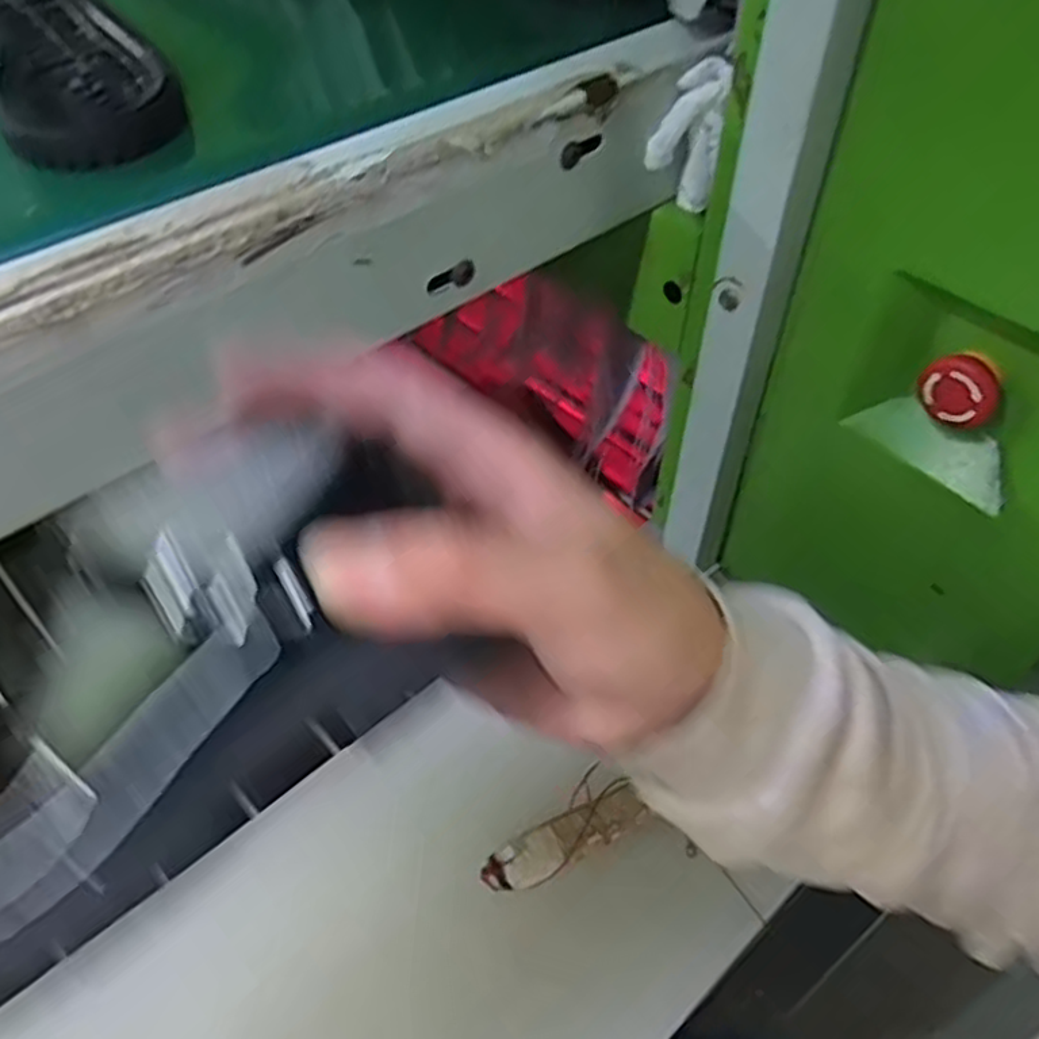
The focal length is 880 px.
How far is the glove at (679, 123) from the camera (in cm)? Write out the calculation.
Endpoints: (713, 55), (683, 210)
True size ≈ 8.5 cm
Size in pixels = √((713 - 683)² + (210 - 55)²) = 158 px
Depth = focal length · true size / size in pixels = 880 · 8.5 / 158 = 47.3 cm
